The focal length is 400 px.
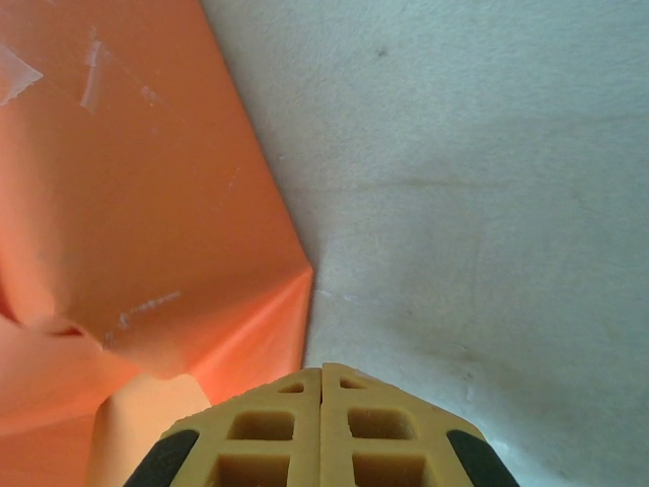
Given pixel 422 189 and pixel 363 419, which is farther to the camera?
pixel 422 189

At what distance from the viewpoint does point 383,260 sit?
109 mm

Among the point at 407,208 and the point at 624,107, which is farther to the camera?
the point at 407,208

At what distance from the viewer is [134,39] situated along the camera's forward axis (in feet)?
0.322

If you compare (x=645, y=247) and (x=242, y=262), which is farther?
(x=242, y=262)

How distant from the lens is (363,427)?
7.3 cm

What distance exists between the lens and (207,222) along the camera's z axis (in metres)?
0.098

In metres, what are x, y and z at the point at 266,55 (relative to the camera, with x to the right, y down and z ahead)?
(-0.018, -0.058, 0.125)

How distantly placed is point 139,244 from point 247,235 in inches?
1.06

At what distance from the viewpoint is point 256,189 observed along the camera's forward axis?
0.367 feet

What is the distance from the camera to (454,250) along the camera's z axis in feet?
0.325

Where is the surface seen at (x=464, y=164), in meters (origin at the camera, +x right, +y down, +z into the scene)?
(0.034, -0.018, 0.096)

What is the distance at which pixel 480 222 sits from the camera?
9.5 cm

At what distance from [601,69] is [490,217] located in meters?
0.037

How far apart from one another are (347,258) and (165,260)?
5.0cm

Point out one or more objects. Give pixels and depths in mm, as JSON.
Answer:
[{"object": "paper", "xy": [132, 183], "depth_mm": 88}]

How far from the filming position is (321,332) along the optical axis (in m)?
0.122

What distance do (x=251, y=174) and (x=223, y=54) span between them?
51mm
